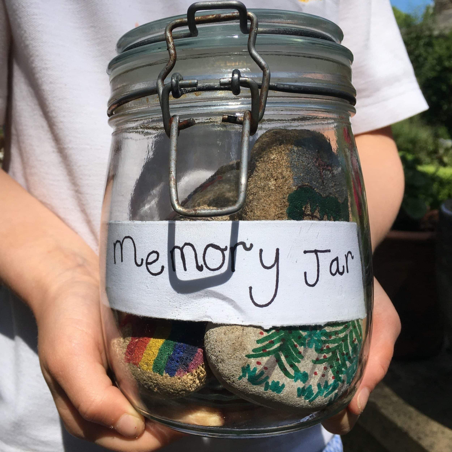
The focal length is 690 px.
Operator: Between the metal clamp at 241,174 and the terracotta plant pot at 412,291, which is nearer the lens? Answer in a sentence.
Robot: In this photo, of the terracotta plant pot at 412,291 and the metal clamp at 241,174, the one closer to the camera is the metal clamp.
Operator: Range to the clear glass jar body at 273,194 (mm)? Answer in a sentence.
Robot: The depth at the clear glass jar body at 273,194 is 282 mm.
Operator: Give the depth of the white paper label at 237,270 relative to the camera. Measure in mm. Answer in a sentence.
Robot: The image puts the white paper label at 237,270 at a depth of 272 mm.
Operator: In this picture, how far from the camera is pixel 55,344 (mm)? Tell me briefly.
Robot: The distance from the camera to pixel 55,344 is 314 mm.
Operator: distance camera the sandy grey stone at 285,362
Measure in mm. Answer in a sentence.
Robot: Along the camera's viewing axis, the sandy grey stone at 285,362 is 275 mm out.
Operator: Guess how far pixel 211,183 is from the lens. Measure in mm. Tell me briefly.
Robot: The image puts pixel 211,183 at a depth of 292 mm.
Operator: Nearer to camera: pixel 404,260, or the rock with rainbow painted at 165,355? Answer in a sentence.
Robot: From the camera's viewpoint, the closer of pixel 404,260 and the rock with rainbow painted at 165,355 is the rock with rainbow painted at 165,355.
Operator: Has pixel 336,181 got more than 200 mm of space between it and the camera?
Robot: Yes.
